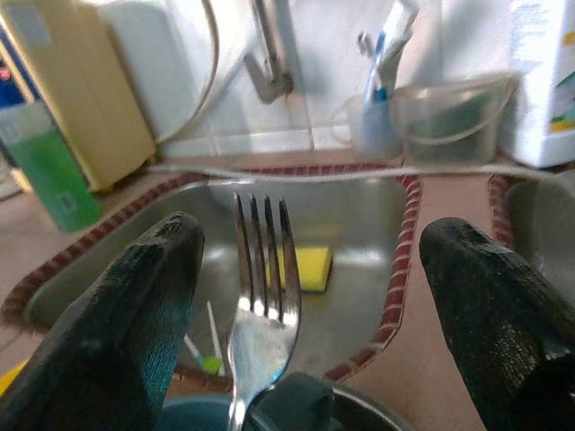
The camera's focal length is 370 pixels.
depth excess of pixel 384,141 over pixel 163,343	395 millimeters
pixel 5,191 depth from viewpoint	702 millimeters
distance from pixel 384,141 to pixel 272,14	234 millimeters
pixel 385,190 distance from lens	448 millimeters
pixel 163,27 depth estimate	568 millimeters
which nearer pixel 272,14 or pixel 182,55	pixel 272,14
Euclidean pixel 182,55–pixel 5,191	456 millimeters
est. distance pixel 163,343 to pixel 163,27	612 millimeters
